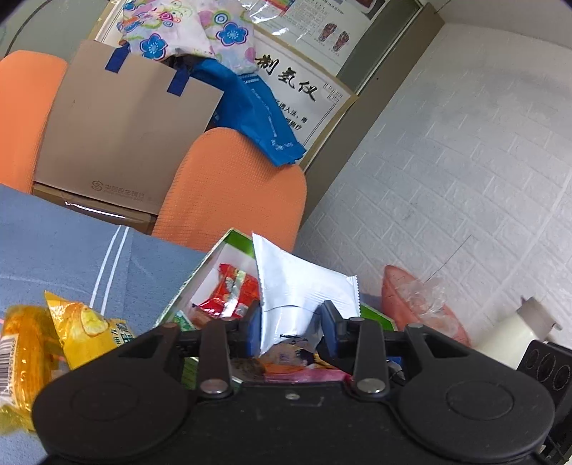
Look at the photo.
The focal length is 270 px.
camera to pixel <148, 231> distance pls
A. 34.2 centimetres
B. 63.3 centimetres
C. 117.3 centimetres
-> B
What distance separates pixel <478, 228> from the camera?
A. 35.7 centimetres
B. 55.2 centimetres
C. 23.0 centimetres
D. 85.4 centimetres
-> B
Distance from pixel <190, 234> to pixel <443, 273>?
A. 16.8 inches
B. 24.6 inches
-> B
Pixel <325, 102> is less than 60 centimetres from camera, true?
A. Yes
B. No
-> B
